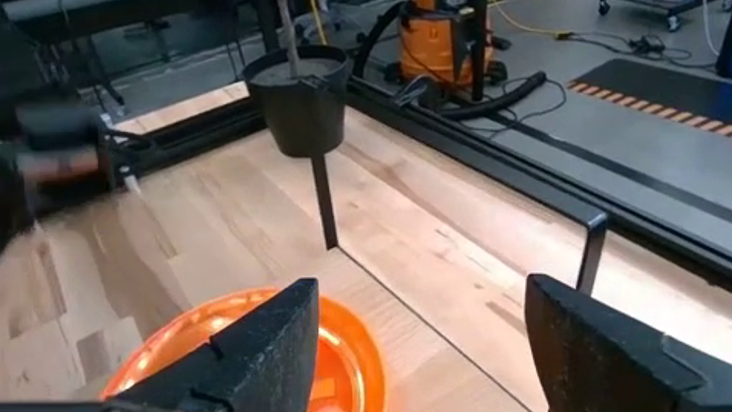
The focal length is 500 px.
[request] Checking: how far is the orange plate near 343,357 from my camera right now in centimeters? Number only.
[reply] 28.6
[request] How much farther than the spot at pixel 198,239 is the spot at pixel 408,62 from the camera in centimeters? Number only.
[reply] 218.3
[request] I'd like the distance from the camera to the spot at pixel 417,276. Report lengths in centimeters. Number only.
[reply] 40.8
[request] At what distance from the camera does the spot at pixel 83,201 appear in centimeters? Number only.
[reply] 56.1
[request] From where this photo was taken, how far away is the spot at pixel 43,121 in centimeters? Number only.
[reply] 24.5
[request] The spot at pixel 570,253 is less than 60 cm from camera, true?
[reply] Yes.
